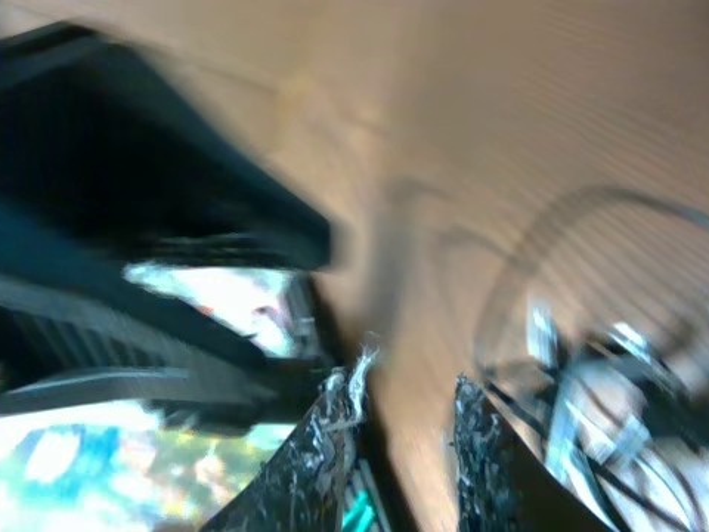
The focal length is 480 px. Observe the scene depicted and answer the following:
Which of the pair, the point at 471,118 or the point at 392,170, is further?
the point at 392,170

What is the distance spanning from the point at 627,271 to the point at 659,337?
0.125ft

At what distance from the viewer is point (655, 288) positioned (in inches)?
8.72

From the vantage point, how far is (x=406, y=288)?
0.433 metres

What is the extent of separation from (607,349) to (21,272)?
245 mm

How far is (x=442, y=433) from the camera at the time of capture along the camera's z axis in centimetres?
34.6

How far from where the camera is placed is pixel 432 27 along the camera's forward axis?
1.635 feet

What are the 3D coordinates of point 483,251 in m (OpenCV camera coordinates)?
(0.095, -0.010, 0.345)

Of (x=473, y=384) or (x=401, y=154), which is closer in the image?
(x=473, y=384)

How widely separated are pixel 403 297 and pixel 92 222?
1.066ft

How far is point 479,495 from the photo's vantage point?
72 mm

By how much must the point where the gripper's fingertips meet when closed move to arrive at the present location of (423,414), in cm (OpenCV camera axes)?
(4.8, 8.1, 27.7)

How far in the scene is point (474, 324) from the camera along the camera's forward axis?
13.26 inches

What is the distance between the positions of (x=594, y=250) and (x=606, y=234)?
0.011 metres

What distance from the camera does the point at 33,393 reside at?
0.380 feet

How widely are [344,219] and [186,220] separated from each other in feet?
1.532

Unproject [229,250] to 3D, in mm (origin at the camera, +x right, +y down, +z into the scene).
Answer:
(-36, -5, 141)

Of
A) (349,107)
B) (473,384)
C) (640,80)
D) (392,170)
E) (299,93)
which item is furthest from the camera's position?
(299,93)

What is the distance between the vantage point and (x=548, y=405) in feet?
0.869

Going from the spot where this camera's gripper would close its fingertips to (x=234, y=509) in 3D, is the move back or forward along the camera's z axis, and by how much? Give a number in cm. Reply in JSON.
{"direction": "back", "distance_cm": 3.7}

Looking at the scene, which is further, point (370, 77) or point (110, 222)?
point (370, 77)

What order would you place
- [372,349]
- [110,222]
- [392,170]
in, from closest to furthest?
[110,222] < [372,349] < [392,170]

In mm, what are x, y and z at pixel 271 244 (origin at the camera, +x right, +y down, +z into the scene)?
(-22, -6, 131)

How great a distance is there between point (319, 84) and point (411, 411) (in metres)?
0.640

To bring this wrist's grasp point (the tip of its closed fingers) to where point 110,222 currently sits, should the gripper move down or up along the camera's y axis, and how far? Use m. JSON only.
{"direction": "up", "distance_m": 0.047}

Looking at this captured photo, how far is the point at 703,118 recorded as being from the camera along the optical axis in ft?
0.709

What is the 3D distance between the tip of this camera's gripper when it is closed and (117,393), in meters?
0.062
